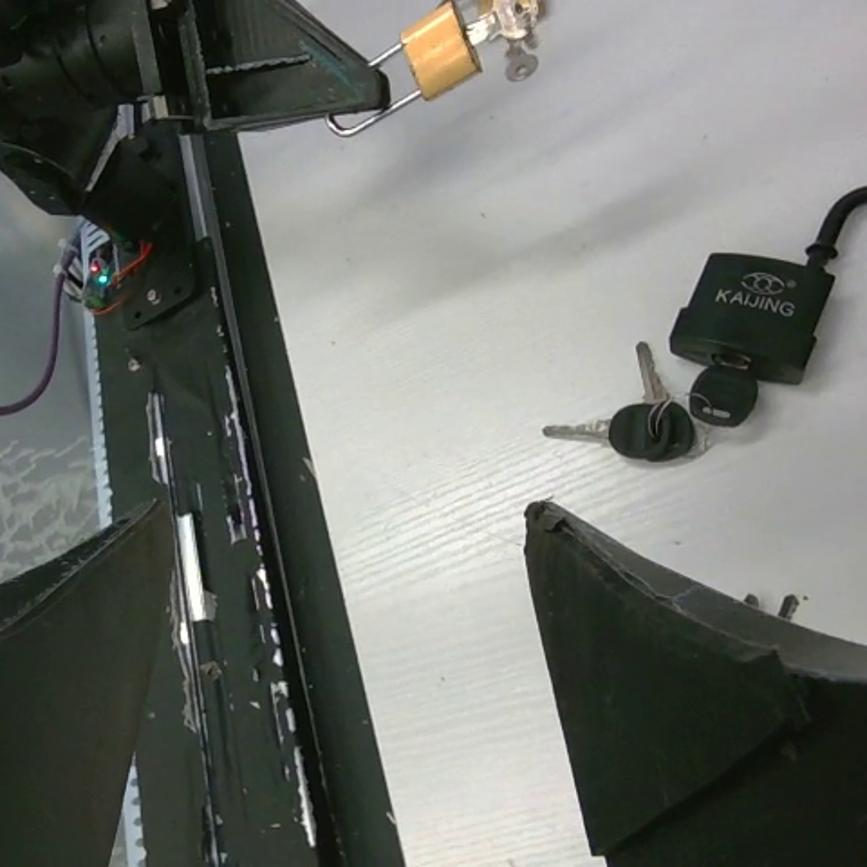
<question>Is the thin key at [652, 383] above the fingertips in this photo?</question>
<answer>yes</answer>
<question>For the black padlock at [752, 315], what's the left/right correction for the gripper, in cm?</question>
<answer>17.5 cm to the right</answer>
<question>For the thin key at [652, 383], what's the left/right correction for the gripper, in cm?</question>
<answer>14.6 cm to the right</answer>
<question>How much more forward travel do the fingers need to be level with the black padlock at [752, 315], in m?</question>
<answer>0.151 m</answer>
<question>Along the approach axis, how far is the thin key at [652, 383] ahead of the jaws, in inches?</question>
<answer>6.0 in</answer>
